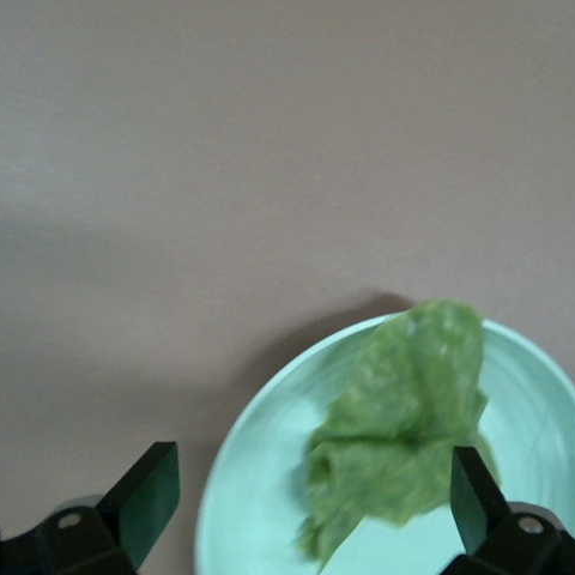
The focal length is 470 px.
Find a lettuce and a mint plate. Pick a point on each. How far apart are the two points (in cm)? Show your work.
Lettuce: at (409, 406), depth ~ 19.4 cm
Mint plate: at (545, 406), depth ~ 21.9 cm
Difference in the image plane ~ 6.9 cm
Depth difference = 21.9 - 19.4 = 2.5 cm
Straight-line distance = sqrt(difference in the image plane**2 + depth difference**2) = sqrt(6.9**2 + 2.5**2) = 7.3 cm
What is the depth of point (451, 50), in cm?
23.1
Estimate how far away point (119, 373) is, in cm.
20.5
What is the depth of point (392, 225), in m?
0.227
